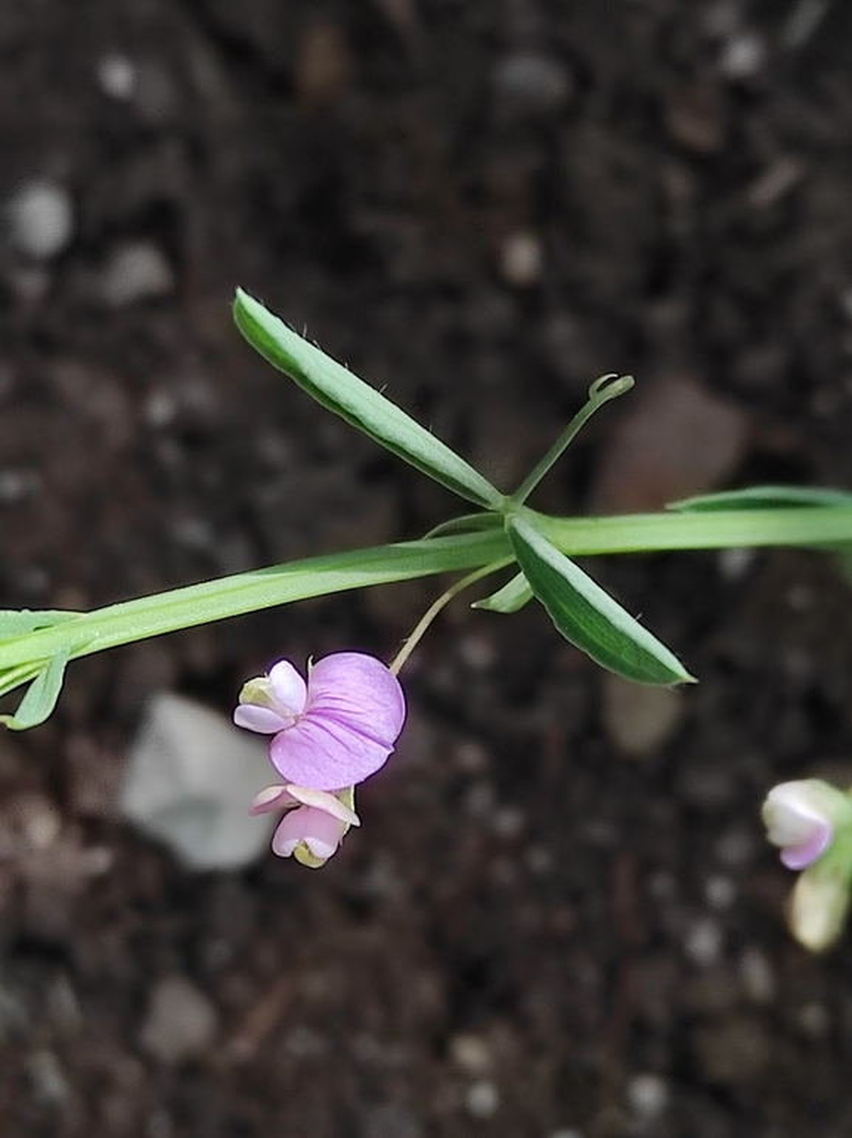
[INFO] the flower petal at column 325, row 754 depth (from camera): 125 millimeters.
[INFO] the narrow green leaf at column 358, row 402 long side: 21 millimeters.
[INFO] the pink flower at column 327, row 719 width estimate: 10 millimeters.
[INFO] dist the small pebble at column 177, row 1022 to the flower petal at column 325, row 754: 99 millimeters.
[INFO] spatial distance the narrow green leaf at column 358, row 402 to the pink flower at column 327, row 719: 20 millimeters.
